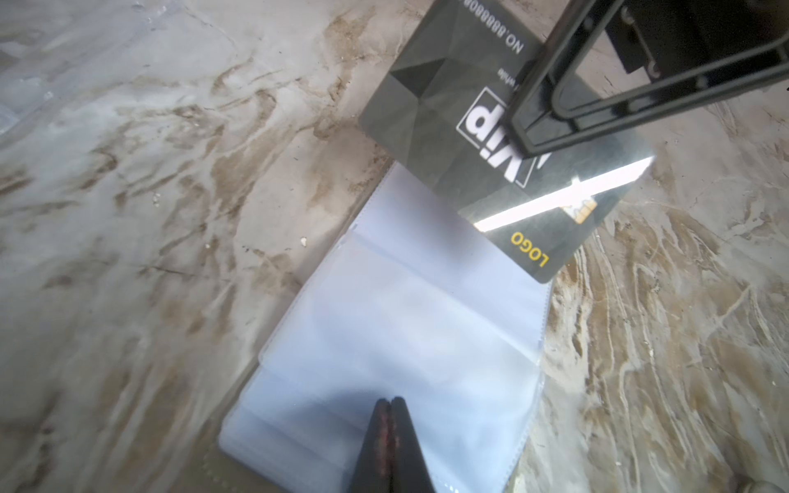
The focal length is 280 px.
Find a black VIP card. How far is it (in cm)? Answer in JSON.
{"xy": [535, 202], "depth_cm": 10.5}
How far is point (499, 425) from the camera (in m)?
0.108
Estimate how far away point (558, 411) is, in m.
0.122
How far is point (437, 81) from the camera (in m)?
0.104
